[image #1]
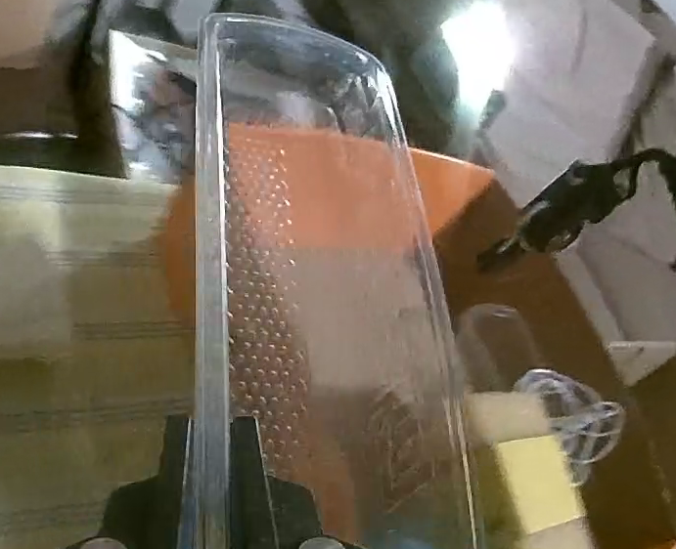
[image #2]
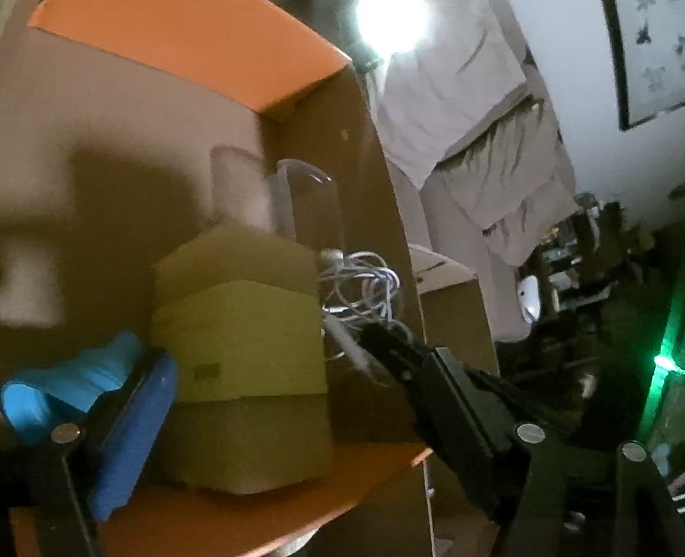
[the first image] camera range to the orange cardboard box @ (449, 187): 16.7 inches
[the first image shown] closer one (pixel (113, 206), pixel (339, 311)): pixel (339, 311)
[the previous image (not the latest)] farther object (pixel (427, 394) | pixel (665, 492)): pixel (665, 492)
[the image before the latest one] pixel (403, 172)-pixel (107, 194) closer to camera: pixel (403, 172)
